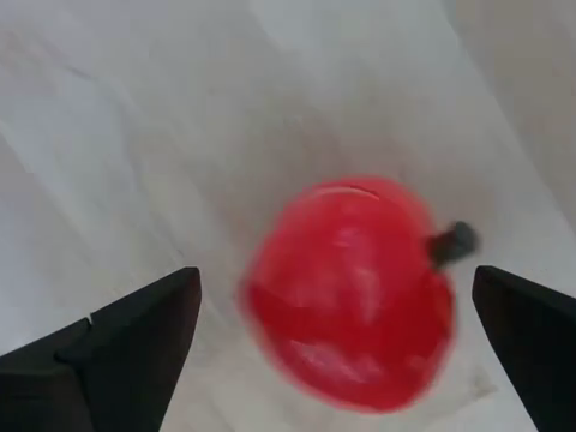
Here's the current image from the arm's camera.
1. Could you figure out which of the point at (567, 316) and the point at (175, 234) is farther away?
point at (175, 234)
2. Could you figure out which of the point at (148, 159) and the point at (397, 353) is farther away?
point at (148, 159)
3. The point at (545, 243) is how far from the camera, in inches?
4.7
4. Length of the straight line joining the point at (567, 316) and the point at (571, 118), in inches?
2.7
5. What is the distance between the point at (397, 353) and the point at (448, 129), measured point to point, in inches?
2.7
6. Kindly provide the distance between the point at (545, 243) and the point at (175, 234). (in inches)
4.8
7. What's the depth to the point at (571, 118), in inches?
4.3
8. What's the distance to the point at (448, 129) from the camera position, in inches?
4.5
